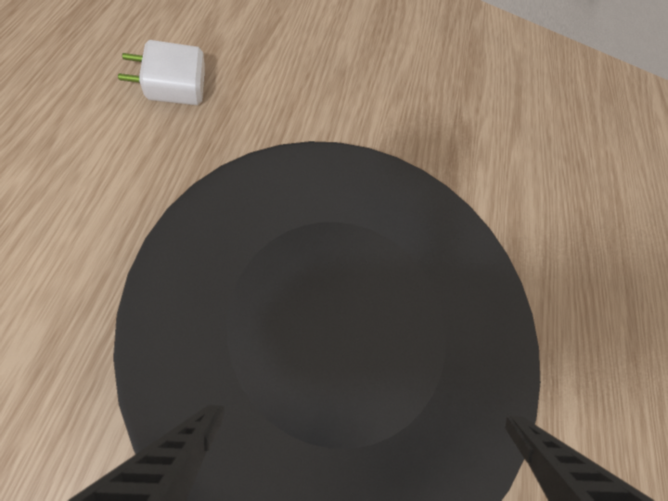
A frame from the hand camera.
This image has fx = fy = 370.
What's the spatial distance between pixel <657, 424> and the charger located at <169, 72>? In inches, please. Leave out the unit.
Answer: 15.9
Measure the straight-line distance from the plate located at <329, 332> to pixel <147, 61>. In inches, please. Leave out the unit.
Answer: 8.3
At what distance from the camera does the charger located at <169, 72> appear? In inches, please. Leave out the unit.
Answer: 9.5
whats closer to the camera the plate located at <329, 332> or pixel <33, 29>
Answer: plate located at <329, 332>
Looking at this photo, would you say pixel <657, 424> is nearer to the camera than pixel <290, 387>? Answer yes or no.
Answer: no
For this image, determine the depth of pixel <435, 371>. In inches, please. Leave out the unit.
Answer: 8.7
How far off is pixel <115, 171> from pixel <33, 29>? In inches, please. Leave out the unit.
Answer: 5.1
what is distance of pixel <343, 369> to the camera
In inches, please. Leave out the unit.
Answer: 8.3
